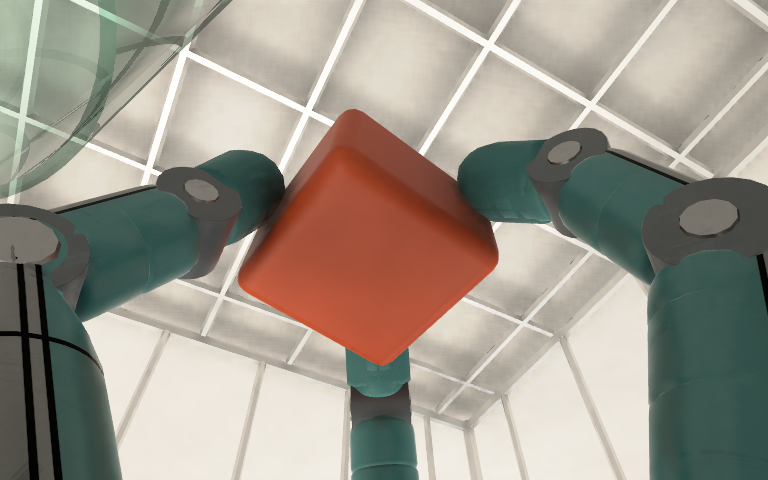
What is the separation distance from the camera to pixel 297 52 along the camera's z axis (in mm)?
263

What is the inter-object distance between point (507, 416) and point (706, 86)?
0.250m

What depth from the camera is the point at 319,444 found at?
46.0 centimetres

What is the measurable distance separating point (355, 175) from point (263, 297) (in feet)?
0.123

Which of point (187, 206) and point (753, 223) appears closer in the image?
point (753, 223)

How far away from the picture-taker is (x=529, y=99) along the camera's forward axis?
0.279m

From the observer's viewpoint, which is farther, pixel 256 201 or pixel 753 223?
pixel 256 201

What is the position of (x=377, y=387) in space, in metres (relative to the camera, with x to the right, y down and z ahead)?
(-0.002, 0.040, 0.139)

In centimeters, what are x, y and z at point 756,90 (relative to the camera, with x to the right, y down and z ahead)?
(20.3, -8.1, 27.9)

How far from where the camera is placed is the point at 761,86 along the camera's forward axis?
0.910ft

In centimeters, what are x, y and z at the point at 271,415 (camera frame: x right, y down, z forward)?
(-9.5, 14.9, 43.5)

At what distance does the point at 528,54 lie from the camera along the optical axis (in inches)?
10.45

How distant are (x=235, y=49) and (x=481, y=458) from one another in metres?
0.405

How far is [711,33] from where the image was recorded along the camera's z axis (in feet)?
0.856

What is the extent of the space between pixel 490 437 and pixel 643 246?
422 millimetres

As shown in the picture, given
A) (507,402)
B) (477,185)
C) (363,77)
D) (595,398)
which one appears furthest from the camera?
(595,398)

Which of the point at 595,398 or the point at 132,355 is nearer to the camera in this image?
the point at 132,355

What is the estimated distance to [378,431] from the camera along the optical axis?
0.134 meters

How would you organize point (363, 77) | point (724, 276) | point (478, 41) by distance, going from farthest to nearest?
point (363, 77) > point (478, 41) > point (724, 276)

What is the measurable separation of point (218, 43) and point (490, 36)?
135 millimetres

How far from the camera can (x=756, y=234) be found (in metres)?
0.066

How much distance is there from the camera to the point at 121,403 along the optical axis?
0.422 metres

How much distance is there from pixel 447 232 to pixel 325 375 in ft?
1.005
